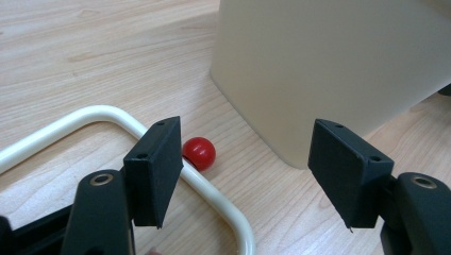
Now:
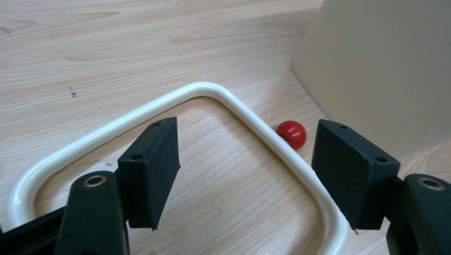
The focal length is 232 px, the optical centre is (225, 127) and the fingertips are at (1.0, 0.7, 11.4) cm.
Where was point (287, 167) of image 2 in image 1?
[195, 191]
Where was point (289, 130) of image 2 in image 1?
[194, 148]
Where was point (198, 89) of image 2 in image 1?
[90, 115]
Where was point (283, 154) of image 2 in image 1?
[187, 177]
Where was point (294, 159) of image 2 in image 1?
[198, 183]
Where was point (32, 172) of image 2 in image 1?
out of view
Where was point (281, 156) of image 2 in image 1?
[186, 180]
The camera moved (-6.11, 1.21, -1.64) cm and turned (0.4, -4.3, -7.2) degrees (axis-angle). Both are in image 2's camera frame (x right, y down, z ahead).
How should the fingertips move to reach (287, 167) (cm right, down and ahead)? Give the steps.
In image 1: (195, 191)
Lens distortion: small
With the camera's turn undone = (195, 191) rotated by (-0.4, 4.3, 7.2) degrees = (205, 189)
Parallax in x = 205 - 287 = -82 px
Pixels from centre = 205 - 225 = -20 px
Depth = (focal length * move right - pixels from centre * move ahead) / parallax = (232 * (-6.11) - (-20) * (-1.64)) / (-82) = (-1417.52 - 32.8) / (-82) = -1450.32 / (-82) = 17.7 cm
Right of the camera = (x - centre x) * depth / focal length = (287 - 225) * 17.7 / 232 = 4.7 cm
Down from the camera = (y - centre y) * depth / focal length = (167 - 127) * 17.7 / 232 = 3.1 cm
Offset = (right, down, depth) - fingertips = (4.7, 3.1, 17.7) - (1.0, 0.7, 11.4) = (3.7, 2.4, 6.3) cm
Would the fingertips close on that exact spot? no
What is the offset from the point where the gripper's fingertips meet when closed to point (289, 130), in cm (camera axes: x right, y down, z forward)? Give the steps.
In image 1: (194, 148)
Lens distortion: small
With the camera's turn undone = (194, 148) rotated by (-0.4, 4.3, 7.2) degrees = (209, 147)
Parallax in x = 209 - 289 = -80 px
Pixels from centre = 209 - 225 = -16 px
Depth = (focal length * move right - pixels from centre * move ahead) / parallax = (232 * (-6.11) - (-16) * (-1.64)) / (-80) = (-1417.52 - 26.24) / (-80) = -1443.76 / (-80) = 18.0 cm
Right of the camera = (x - centre x) * depth / focal length = (289 - 225) * 18.0 / 232 = 5.0 cm
Down from the camera = (y - centre y) * depth / focal length = (130 - 127) * 18.0 / 232 = 0.2 cm
Offset = (right, down, depth) - fingertips = (5.0, 0.2, 18.0) - (1.0, 0.7, 11.4) = (4.0, -0.5, 6.6) cm
Would the fingertips close on that exact spot? no
